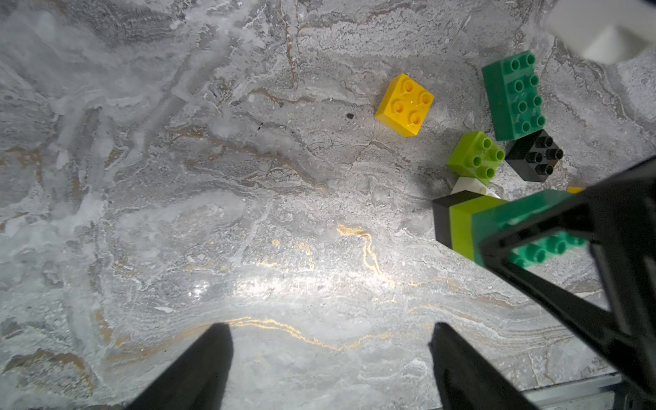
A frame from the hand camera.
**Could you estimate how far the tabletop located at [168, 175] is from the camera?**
18.0 cm

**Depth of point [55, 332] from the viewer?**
17.8 cm

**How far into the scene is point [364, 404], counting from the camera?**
23.9 cm

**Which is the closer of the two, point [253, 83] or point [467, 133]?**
point [253, 83]

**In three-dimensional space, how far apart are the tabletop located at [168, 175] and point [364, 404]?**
24.4 cm

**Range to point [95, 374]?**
18.7 cm

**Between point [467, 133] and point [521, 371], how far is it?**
24.6 cm

